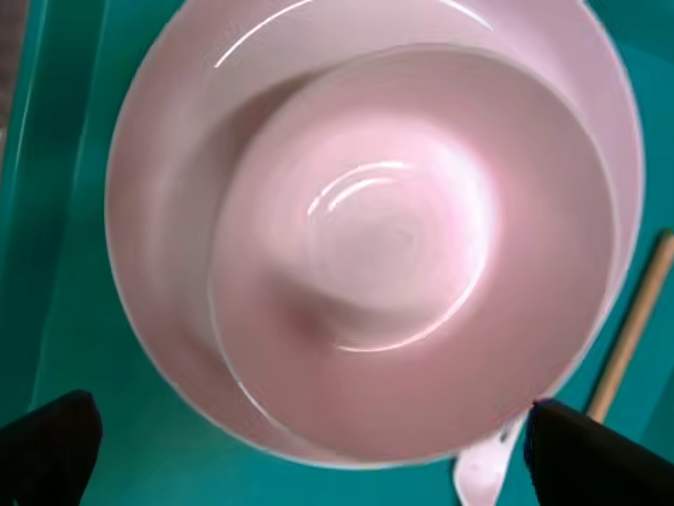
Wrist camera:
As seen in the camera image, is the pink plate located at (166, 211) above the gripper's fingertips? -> Yes.
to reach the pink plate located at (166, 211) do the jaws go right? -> No.
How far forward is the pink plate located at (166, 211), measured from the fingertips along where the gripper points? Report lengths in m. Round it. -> 0.07 meters.
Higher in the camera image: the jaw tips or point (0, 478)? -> The jaw tips.
